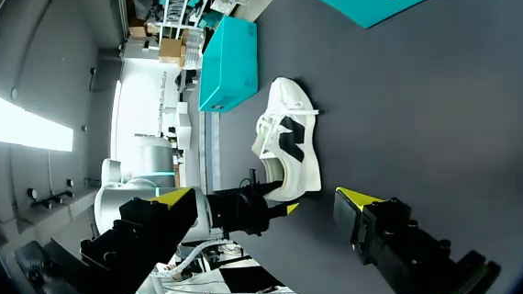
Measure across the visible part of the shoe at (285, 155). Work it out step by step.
Actual size ≈ 27.5 cm
Edges: (282, 77), (287, 200)
Size in pixels = √((287 − 282)² + (200 − 77)²) = 123 px
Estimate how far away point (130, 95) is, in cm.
398.3
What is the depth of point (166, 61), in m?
2.650
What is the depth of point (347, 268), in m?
0.287
